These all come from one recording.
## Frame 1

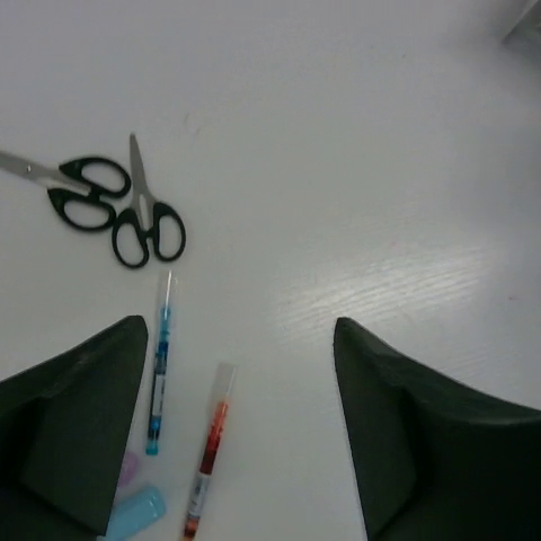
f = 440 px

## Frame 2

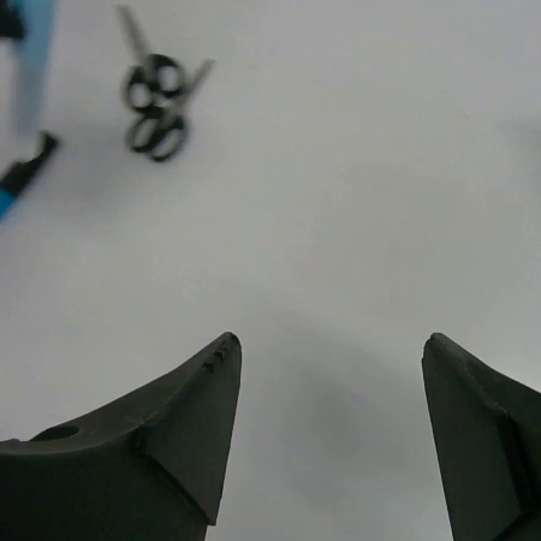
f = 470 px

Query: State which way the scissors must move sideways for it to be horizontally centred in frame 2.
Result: Right.
